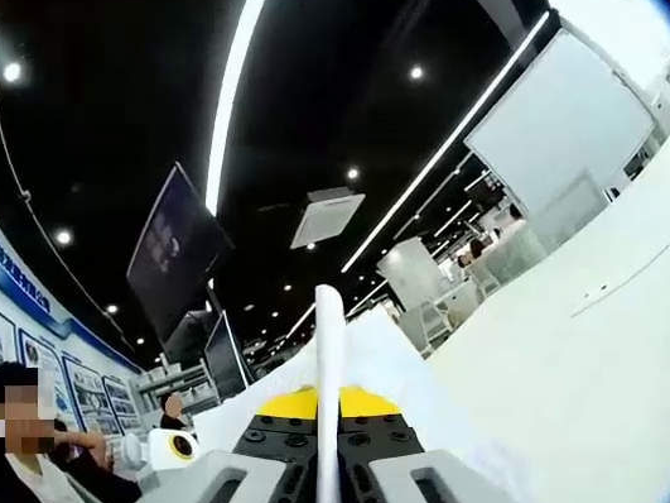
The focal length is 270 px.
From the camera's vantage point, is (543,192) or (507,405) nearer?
(507,405)

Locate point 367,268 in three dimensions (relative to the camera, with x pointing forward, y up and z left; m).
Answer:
(5.533, -0.354, -0.688)

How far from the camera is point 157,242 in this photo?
30.02 inches

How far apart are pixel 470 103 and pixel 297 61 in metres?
2.93

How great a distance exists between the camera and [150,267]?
2.614 feet

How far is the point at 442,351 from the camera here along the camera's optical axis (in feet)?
2.13

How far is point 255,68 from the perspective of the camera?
5.885ft

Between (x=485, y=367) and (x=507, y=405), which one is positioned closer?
(x=507, y=405)

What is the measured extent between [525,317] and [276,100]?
2520 mm

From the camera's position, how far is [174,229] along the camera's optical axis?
0.72 metres

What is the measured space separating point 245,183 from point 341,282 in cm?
323.6

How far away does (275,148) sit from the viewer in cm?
264.9

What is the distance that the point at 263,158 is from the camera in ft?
8.78

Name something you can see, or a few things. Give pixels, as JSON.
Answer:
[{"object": "papers", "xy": [328, 341]}]

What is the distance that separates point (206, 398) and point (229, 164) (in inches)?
144.03

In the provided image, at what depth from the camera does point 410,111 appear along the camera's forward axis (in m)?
3.09

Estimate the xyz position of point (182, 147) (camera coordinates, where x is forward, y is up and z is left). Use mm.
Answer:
(1990, 971, 1366)

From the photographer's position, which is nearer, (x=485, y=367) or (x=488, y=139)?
(x=485, y=367)
